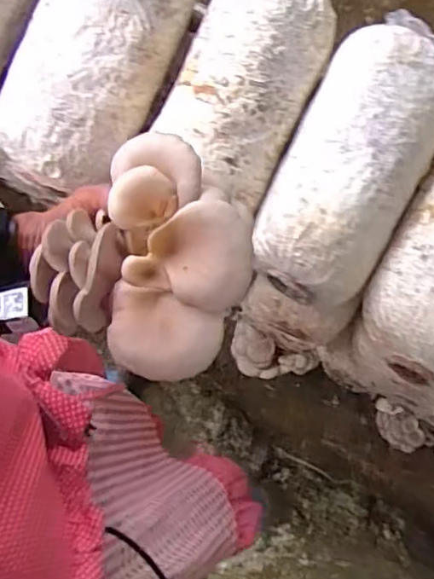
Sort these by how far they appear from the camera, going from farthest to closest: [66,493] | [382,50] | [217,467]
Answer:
[217,467]
[382,50]
[66,493]

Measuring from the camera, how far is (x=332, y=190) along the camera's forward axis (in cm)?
59.5

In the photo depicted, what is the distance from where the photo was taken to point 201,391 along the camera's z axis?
4.581 feet

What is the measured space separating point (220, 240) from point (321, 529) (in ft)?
3.512

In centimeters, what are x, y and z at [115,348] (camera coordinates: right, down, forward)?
(-6.4, 3.7, 38.6)

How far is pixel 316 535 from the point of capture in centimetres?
125.6

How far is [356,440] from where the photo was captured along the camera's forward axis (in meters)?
1.396

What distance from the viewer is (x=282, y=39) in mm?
614

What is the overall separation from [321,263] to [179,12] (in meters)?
0.322

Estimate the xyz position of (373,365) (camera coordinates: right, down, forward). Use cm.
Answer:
(20.5, 9.8, 75.7)

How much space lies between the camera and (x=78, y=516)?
0.343 metres

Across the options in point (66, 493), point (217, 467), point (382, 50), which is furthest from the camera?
point (217, 467)

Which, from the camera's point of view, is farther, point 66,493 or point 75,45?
point 75,45

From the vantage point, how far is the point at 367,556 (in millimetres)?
1236

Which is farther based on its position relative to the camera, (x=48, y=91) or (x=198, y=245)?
(x=48, y=91)

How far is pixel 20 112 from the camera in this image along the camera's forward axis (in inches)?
25.50

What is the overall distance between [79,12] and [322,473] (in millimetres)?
1083

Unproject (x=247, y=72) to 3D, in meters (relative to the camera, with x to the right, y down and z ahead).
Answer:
(0.034, -0.226, 0.607)

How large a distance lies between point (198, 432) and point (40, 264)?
0.956m

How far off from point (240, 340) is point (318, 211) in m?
0.692

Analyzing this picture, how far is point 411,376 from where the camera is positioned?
0.638 m

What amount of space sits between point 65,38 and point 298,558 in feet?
3.567

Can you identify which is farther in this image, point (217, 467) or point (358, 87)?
point (217, 467)
